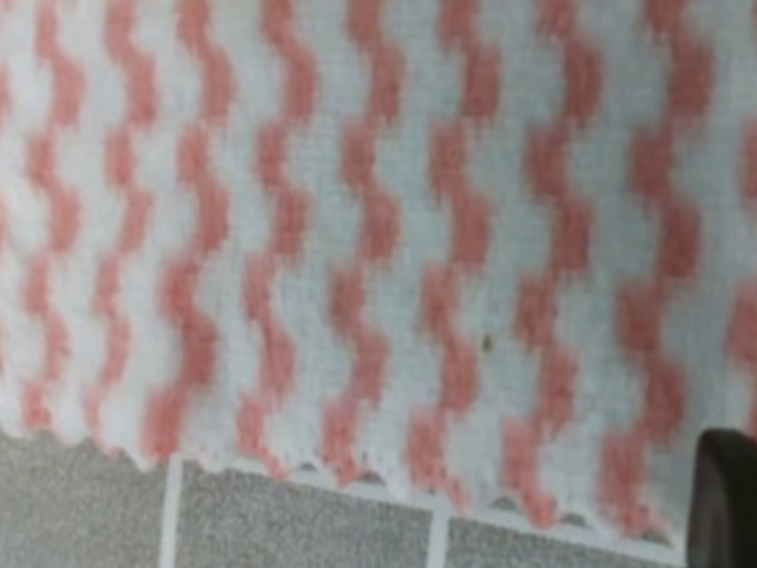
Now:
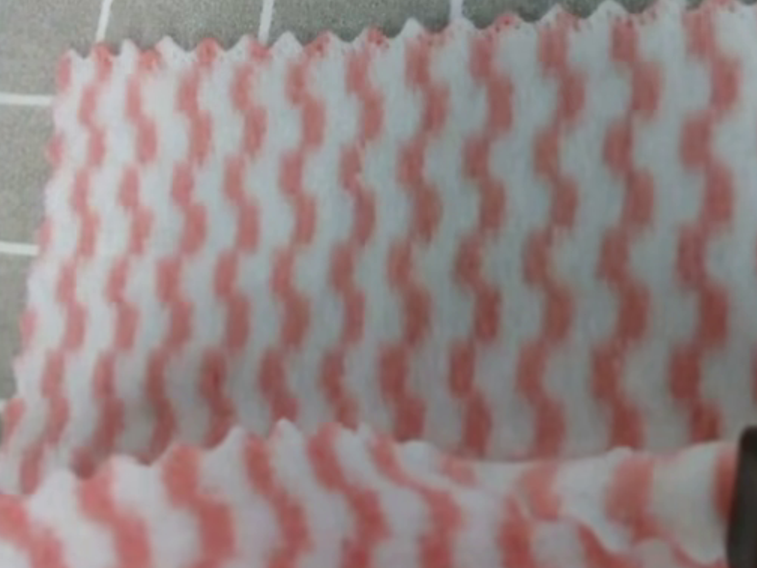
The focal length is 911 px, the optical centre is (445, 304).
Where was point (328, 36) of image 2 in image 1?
out of view
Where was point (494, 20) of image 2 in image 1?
out of view
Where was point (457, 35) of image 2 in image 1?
out of view
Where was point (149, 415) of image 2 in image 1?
out of view
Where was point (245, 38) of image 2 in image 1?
out of view
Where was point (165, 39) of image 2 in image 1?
out of view
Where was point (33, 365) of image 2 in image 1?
out of view
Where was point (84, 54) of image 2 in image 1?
out of view
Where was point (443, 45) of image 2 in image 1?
out of view
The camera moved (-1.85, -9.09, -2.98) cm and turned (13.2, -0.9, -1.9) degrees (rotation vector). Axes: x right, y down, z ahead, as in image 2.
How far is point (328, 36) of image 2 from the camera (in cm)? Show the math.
Match in image 1: out of view, so can't triangulate
Estimated depth: about 21.0 cm
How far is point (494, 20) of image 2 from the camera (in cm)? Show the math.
Match in image 1: out of view, so can't triangulate
Estimated depth: about 19.8 cm
